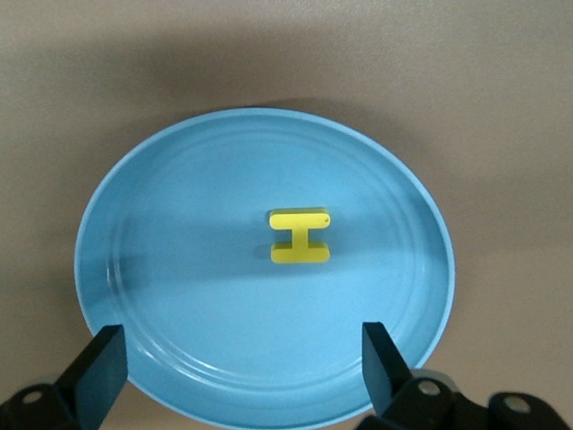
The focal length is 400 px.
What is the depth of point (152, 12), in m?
0.189
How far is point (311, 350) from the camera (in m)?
0.245
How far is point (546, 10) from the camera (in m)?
0.182
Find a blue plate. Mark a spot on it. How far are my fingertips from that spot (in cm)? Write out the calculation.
Where the fingertips would meet: at (244, 328), depth ≈ 16.4 cm
Blue plate: at (242, 341), depth ≈ 24.6 cm
Forward = object depth − fingertip depth = 24.6 − 16.4 = 8.2 cm
Right of the fingertips ≈ -0.7 cm
Down from the fingertips ≈ 3.8 cm
Total distance = √(forward² + right² + down²) = √(8.2² + (-0.7)² + 3.8²) = 9.1 cm
